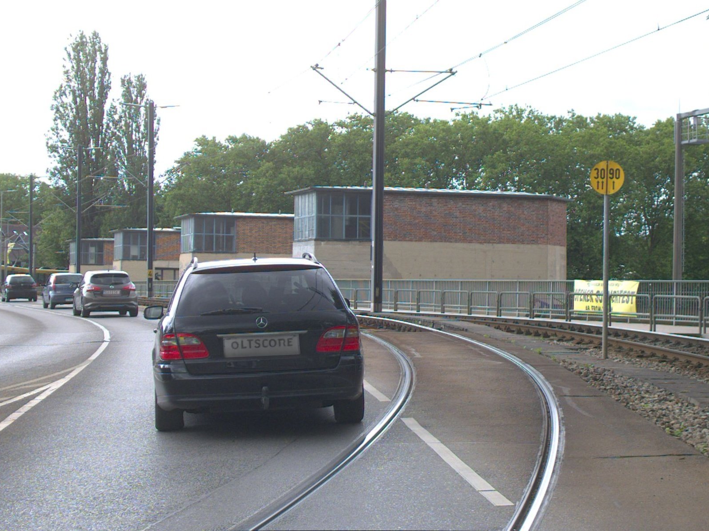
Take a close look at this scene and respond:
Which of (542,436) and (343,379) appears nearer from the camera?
(343,379)

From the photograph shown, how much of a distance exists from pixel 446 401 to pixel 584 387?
7.14ft

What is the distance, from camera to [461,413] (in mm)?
14773

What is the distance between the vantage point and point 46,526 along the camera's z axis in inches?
350

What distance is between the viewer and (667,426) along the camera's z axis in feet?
45.8

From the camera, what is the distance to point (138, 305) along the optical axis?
47.6 meters

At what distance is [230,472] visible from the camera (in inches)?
437

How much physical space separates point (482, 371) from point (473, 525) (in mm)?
11611

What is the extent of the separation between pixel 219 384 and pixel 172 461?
114cm

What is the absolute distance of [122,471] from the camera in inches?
450

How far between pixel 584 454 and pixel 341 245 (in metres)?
60.0

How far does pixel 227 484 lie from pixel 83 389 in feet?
33.8

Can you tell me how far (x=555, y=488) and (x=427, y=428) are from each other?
3806 millimetres

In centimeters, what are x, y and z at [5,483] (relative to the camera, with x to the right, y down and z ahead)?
(-250, 155, 1085)

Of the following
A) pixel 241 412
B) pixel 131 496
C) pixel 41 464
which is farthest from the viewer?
pixel 41 464

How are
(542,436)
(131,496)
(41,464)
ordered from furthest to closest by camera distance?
(542,436) → (41,464) → (131,496)

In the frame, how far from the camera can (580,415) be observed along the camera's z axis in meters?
14.5

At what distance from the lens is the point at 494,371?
2033cm

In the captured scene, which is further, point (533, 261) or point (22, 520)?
point (533, 261)

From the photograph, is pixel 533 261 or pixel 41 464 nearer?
pixel 41 464

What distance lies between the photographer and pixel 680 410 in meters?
15.9

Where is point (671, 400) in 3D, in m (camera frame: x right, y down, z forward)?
(3.52, 1.49, 16.91)

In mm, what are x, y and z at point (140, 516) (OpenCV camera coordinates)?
(-1308, 1521, 9257)
